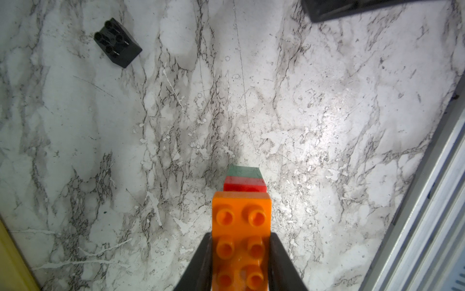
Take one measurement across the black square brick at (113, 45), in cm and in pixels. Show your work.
Actual size ≈ 3.2 cm
Edge pixels: (105, 53), (128, 33)
Size in pixels = sqrt((128 - 105)^2 + (53 - 33)^2) = 30 px
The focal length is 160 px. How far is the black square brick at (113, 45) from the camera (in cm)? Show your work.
Depth = focal length * actual size / size in pixels = 160 * 3.2 / 30 = 17.1 cm
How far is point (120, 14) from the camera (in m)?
0.18
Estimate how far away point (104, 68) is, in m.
0.19
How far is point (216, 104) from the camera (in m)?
0.20
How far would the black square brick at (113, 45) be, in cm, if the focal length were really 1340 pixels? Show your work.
Depth = focal length * actual size / size in pixels = 1340 * 3.2 / 30 = 142.9 cm
